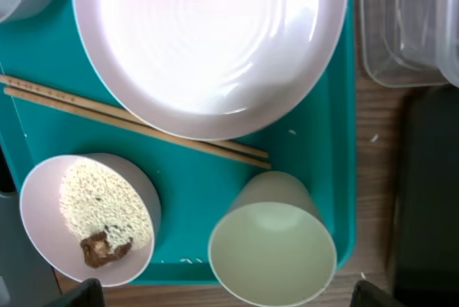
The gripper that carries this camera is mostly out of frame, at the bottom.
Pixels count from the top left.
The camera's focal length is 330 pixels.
### Is the pink bowl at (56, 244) at a distance of less than 10 centimetres from the tips of the gripper fingers? Format: JSON
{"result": false}

### Tell me the end-effector-frame translation to the teal tray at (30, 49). Answer in centimeters. Format: JSON Count right and down and forward as positive.
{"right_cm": -16.4, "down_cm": -5.8, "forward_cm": 21.4}

### The rice sideways from the fingers: how far, in centimeters? Format: JSON Use signs: + is right.
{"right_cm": -11.1}

### Along the gripper's forward direction, how far do the fingertips have left to the rice, in centimeters? Format: JSON
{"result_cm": 18.1}

